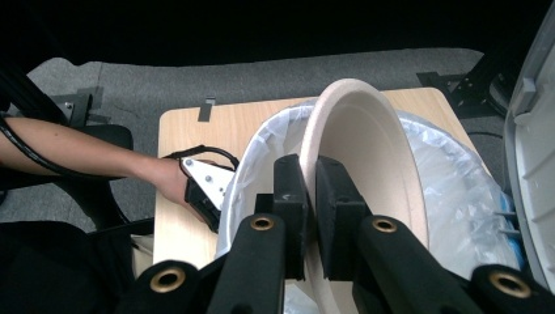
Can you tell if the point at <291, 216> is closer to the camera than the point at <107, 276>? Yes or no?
Yes.

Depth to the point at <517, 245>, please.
Around 20.2cm.

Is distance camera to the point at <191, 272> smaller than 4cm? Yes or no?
No.

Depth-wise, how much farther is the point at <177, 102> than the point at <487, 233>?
Around 116.5cm.

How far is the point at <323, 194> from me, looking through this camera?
Around 8.8cm.

